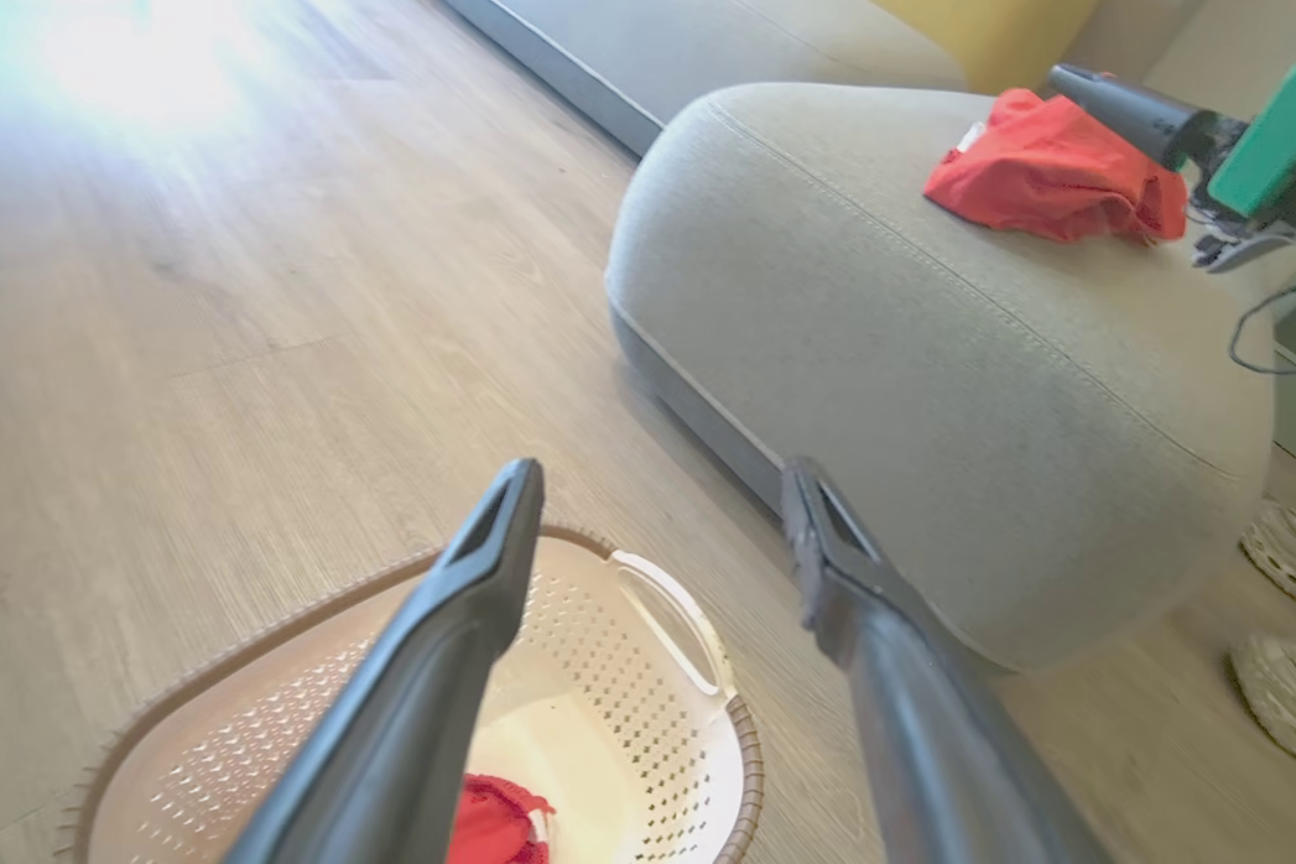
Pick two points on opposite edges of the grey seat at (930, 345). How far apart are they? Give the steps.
Physical size ≈ 54.9 cm
Edge pixels: (635, 173), (1244, 528)
Size in pixels = √((1244 - 635)² + (528 - 173)²) = 705 px
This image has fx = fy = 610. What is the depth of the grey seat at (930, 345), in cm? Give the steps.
Depth = focal length · physical size / size in pixels = 610 · 54.9 / 705 = 47.5 cm
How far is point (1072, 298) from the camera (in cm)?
41.7
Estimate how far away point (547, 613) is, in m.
0.443
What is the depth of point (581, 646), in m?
0.447
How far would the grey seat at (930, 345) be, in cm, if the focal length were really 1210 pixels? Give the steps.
Depth = focal length · physical size / size in pixels = 1210 · 54.9 / 705 = 94.2 cm
